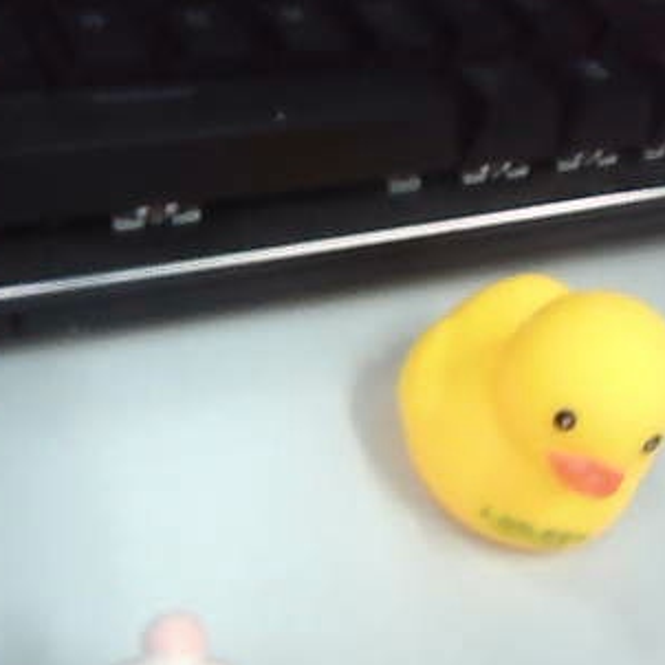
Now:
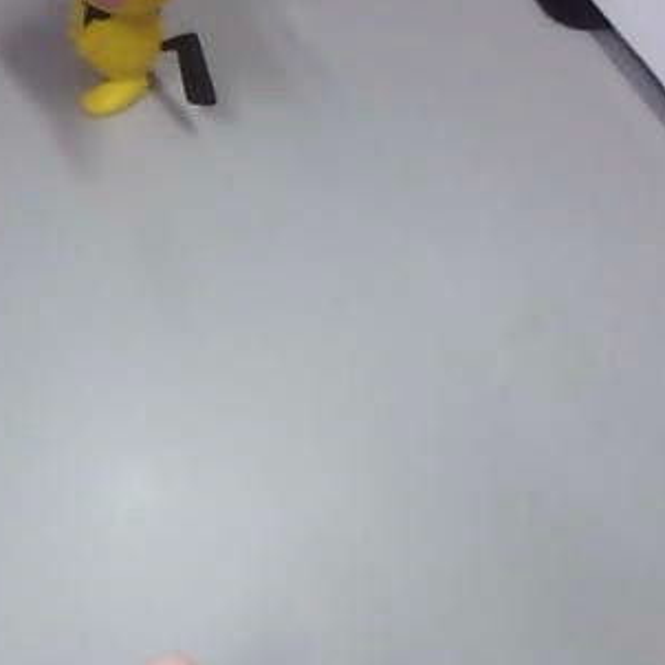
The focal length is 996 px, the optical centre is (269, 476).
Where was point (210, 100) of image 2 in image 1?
out of view
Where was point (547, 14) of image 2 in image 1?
out of view
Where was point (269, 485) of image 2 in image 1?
out of view
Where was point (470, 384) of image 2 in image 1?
out of view
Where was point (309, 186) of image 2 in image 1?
out of view
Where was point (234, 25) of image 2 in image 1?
out of view
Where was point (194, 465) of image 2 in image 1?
out of view
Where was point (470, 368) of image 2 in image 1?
out of view
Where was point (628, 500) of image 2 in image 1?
out of view
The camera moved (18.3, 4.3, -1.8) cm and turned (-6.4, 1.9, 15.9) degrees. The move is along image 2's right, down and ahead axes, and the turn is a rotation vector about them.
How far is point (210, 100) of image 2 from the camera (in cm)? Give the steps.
In image 1: out of view, so can't triangulate
Estimated depth: about 21.7 cm
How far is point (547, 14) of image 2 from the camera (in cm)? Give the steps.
In image 1: out of view, so can't triangulate
Estimated depth: about 26.6 cm
